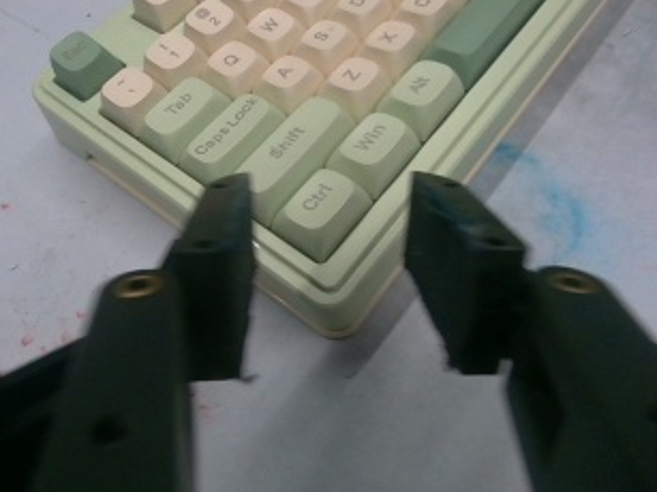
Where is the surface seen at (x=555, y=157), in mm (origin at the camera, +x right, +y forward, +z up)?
(72, 150, 28)

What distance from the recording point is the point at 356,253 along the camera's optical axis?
0.12m

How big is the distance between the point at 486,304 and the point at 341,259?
0.153 ft

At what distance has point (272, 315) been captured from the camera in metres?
0.14

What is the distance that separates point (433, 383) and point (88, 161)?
15.0 cm

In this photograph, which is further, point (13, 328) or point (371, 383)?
point (13, 328)

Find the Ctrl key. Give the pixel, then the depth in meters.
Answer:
(319, 210), 0.118 meters

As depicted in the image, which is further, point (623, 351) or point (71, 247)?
point (71, 247)

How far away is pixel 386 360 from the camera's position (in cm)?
12.7

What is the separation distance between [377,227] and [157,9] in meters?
0.11

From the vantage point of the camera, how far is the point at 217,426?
0.409ft

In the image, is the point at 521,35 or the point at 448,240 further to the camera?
the point at 521,35

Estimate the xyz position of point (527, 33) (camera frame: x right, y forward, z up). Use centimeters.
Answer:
(6.2, 14.8, 6.7)

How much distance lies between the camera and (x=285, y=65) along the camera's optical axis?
0.14 meters

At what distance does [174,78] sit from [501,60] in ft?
0.34

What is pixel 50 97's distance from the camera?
0.513 feet

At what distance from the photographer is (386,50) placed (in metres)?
0.14

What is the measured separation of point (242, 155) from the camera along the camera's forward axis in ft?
0.43
